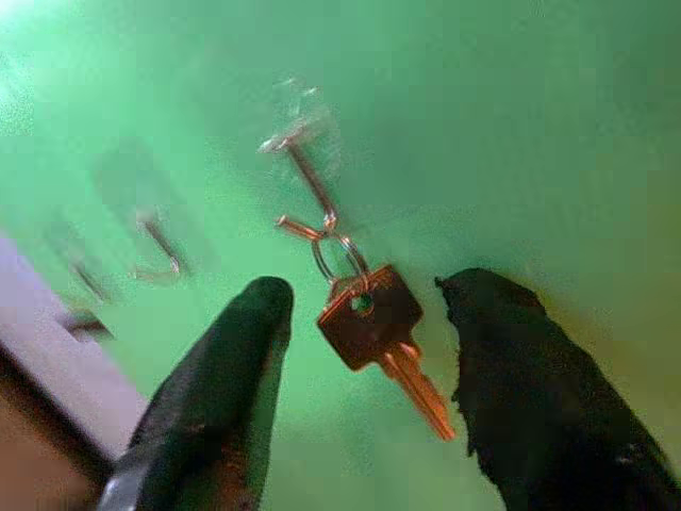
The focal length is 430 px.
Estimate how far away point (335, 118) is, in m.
0.090
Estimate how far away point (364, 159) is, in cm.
9.2
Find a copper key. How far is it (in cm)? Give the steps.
Pixel: (372, 334)
Opposite edges: (349, 286), (451, 439)
Apparent size = √((451 - 349)² + (439 - 286)²) = 184 px
Actual size ≈ 4.9 cm
Depth = focal length × actual size / apparent size = 430 × 4.9 / 184 = 11.5 cm
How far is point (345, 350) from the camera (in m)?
0.116
